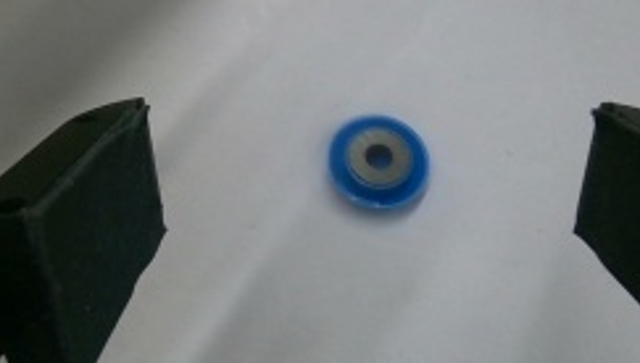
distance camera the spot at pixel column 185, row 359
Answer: approximately 5.6 in
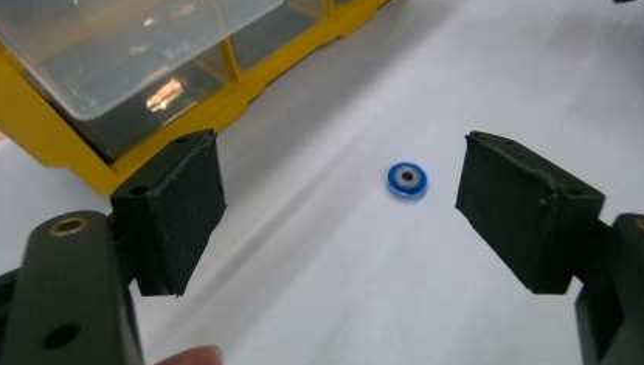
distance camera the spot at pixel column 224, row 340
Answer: approximately 7.5 in
